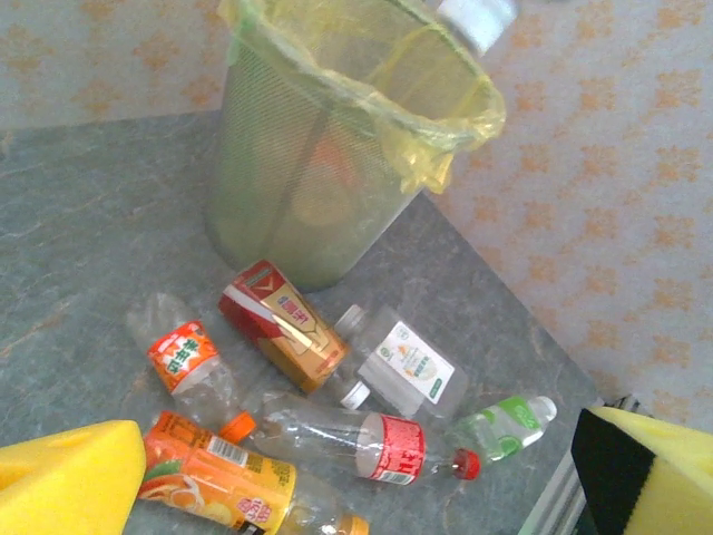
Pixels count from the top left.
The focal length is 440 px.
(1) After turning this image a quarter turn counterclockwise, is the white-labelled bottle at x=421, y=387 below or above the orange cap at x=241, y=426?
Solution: above
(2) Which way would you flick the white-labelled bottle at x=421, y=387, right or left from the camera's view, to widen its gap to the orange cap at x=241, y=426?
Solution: right
